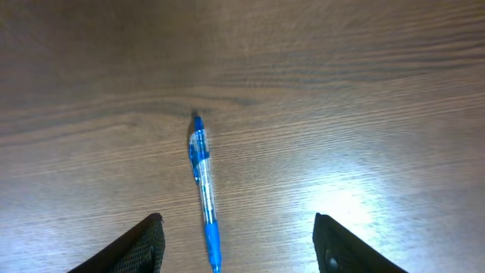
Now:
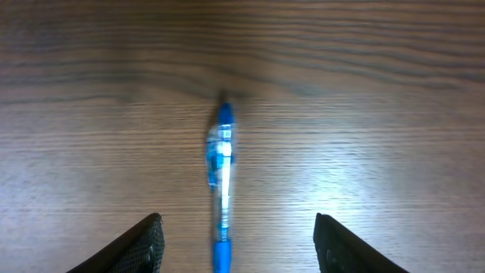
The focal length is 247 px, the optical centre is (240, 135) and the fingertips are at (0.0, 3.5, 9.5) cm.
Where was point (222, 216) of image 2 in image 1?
[206, 200]
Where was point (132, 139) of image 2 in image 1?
[137, 152]
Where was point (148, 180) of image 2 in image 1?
[150, 182]
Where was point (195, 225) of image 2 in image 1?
[189, 215]
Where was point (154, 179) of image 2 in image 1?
[155, 180]
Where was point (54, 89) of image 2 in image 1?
[84, 124]
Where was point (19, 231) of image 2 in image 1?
[57, 238]
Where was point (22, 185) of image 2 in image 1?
[61, 198]
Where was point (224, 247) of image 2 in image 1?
[213, 228]
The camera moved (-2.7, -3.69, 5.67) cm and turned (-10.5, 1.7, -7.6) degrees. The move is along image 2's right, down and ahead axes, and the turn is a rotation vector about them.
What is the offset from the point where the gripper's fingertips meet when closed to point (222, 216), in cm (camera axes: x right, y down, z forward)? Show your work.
In image 1: (206, 200)
Lens distortion: small
Without the rotation = (206, 200) rotated by (10.5, -1.7, 7.6) degrees = (194, 148)
Disparity in y = 148 - 216 = -68 px
Pixels from centre = 148 - 135 = 13 px
Depth = (focal length * move down - pixels from centre * move ahead) / disparity = (247 * (-3.69) - 13 * 5.67) / (-68) = (-911.43 - 73.71) / (-68) = -985.14 / (-68) = 14.5 cm
Right of the camera = (x - centre x) * depth / focal length = (222 - 240) * 14.5 / 247 = -1.1 cm
Down from the camera = (y - centre y) * depth / focal length = (216 - 135) * 14.5 / 247 = 4.8 cm
Offset = (right, down, depth) - fingertips = (-1.1, 4.8, 14.5) - (0.0, 3.5, 9.5) = (-1.1, 1.3, 5.0) cm
Would closing now pinch that exact spot? no
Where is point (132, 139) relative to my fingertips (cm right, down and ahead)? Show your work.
In image 1: (137, 152)
Lens distortion: small
Without the rotation = (137, 152) rotated by (10.5, -1.7, 7.6) degrees = (129, 92)
Disparity in y = 92 - 139 = -47 px
Pixels from centre = 92 - 135 = -43 px
Depth = (focal length * move down - pixels from centre * move ahead) / disparity = (247 * (-3.69) - (-43) * 5.67) / (-47) = (-911.43 - (-243.81)) / (-47) = -667.62 / (-47) = 14.2 cm
Right of the camera = (x - centre x) * depth / focal length = (132 - 240) * 14.2 / 247 = -6.2 cm
Down from the camera = (y - centre y) * depth / focal length = (139 - 135) * 14.2 / 247 = 0.2 cm
Offset = (right, down, depth) - fingertips = (-6.2, 0.2, 14.2) - (0.0, 3.5, 9.5) = (-6.2, -3.3, 4.7) cm
Would closing now pinch that exact spot? no
